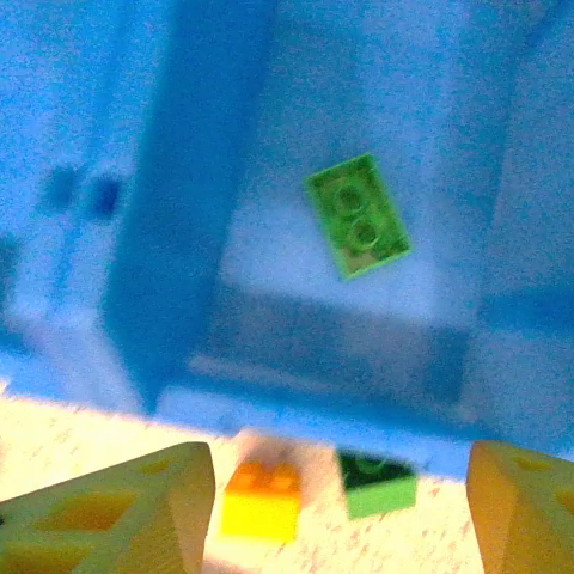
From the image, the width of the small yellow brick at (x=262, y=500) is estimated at 0.03 m.
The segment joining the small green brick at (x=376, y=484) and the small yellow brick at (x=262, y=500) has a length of 0.05 m.
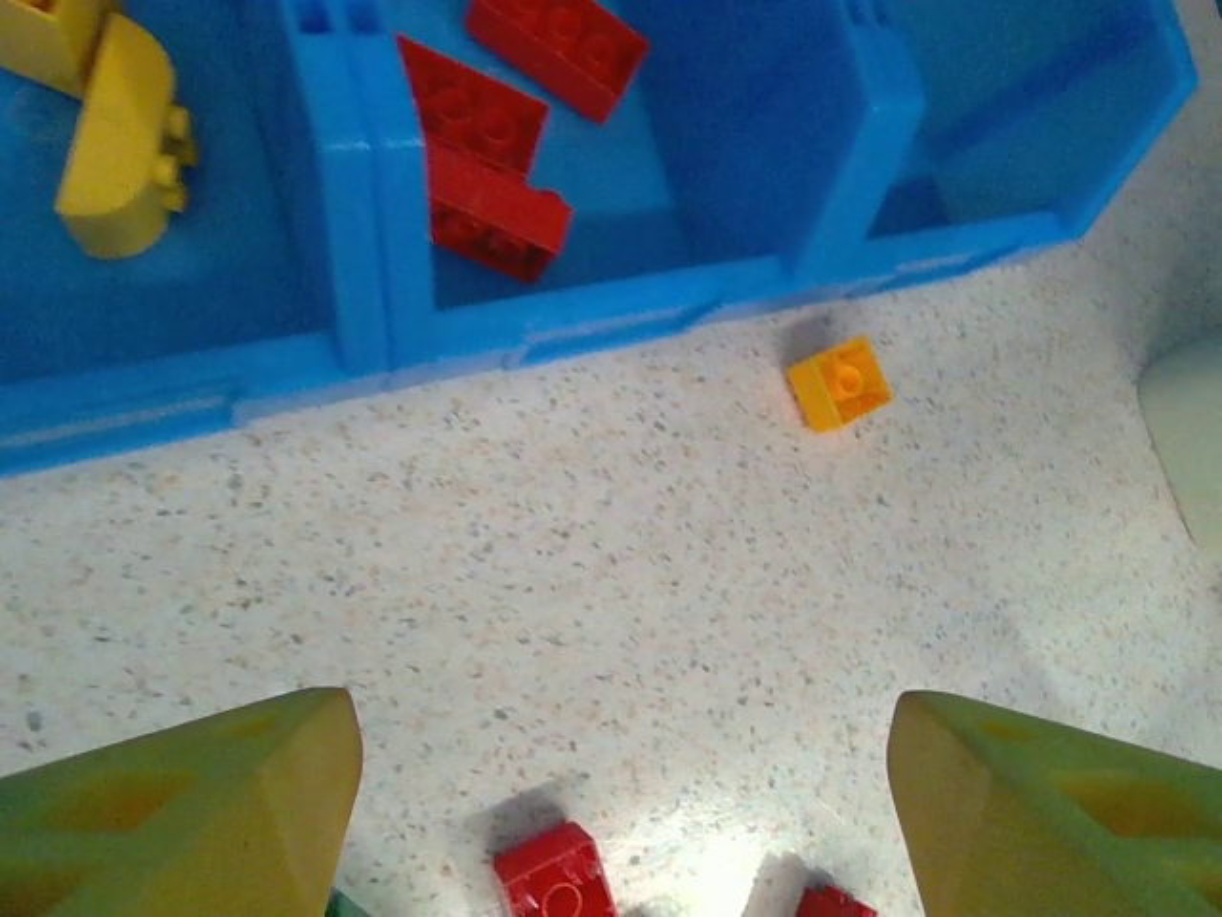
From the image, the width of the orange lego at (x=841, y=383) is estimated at 0.04 m.
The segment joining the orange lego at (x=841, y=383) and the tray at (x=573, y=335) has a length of 0.13 m.
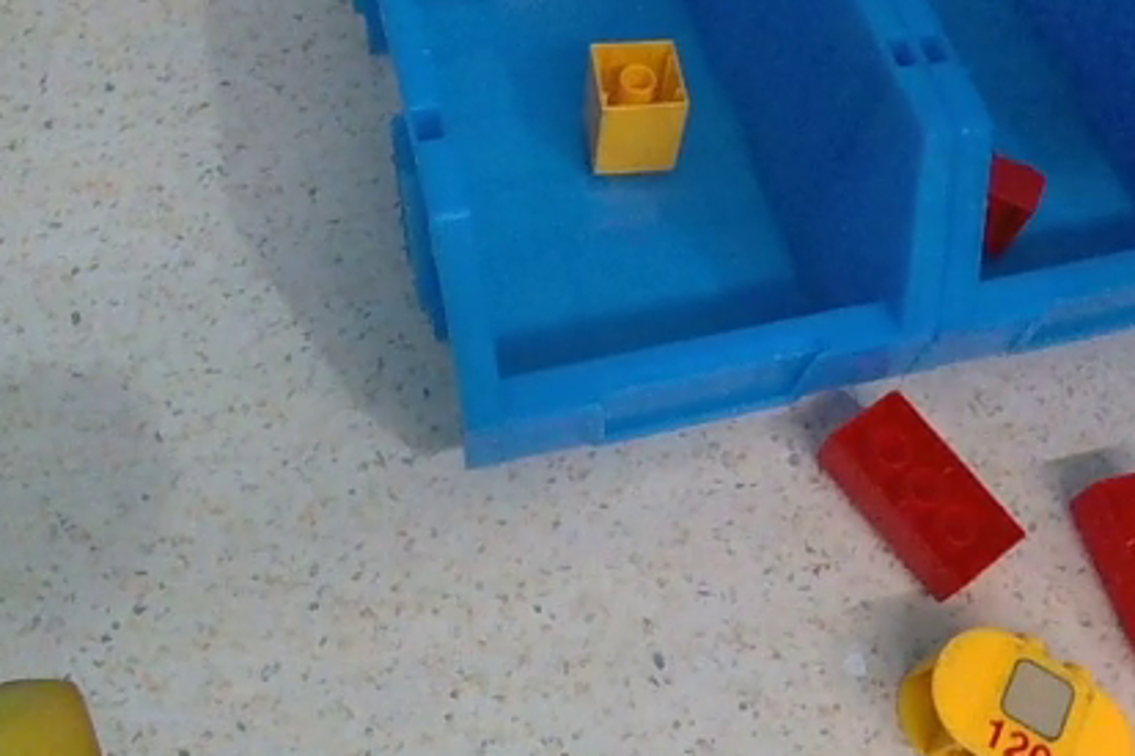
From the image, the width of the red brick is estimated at 0.04 m.
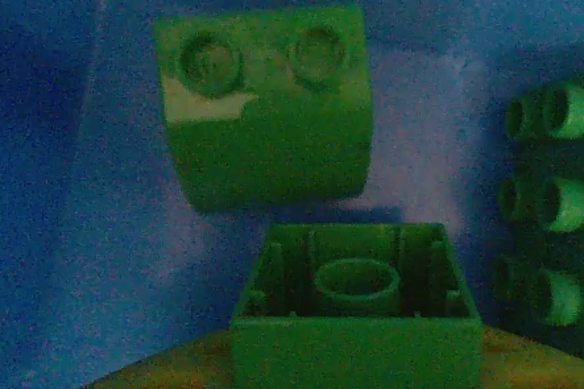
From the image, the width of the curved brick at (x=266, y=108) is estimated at 0.03 m.
